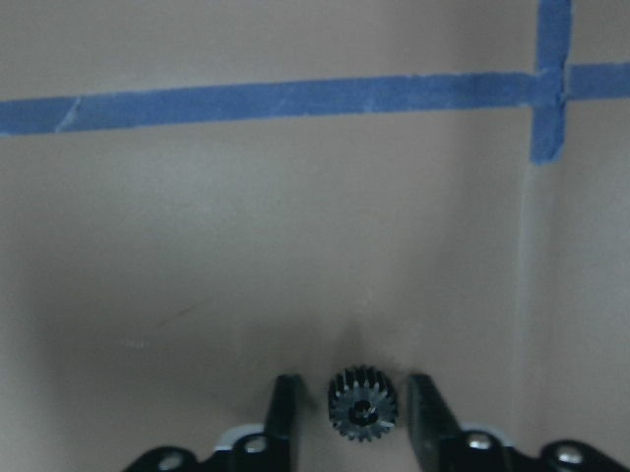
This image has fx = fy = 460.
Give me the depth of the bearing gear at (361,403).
137 millimeters, roughly.
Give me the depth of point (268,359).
150 millimeters, roughly.
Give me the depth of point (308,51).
130 millimeters, roughly.
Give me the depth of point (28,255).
143 millimeters, roughly.
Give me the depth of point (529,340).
149 millimeters, roughly.
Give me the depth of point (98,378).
152 millimeters, roughly.
